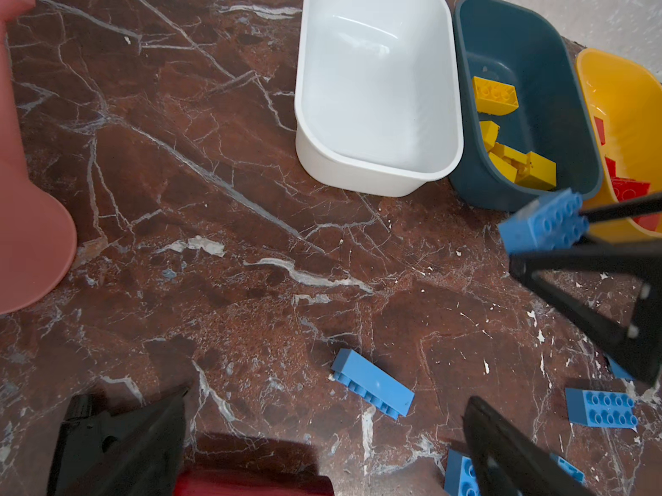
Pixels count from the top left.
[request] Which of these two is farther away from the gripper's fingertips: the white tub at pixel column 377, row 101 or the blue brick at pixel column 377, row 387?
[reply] white tub
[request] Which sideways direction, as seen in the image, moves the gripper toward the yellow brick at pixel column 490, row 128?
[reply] right
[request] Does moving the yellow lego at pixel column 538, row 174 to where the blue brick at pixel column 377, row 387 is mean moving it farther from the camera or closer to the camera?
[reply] closer
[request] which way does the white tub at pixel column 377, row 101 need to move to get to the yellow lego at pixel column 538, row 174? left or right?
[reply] right
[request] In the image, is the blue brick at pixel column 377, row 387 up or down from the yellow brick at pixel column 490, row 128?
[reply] down
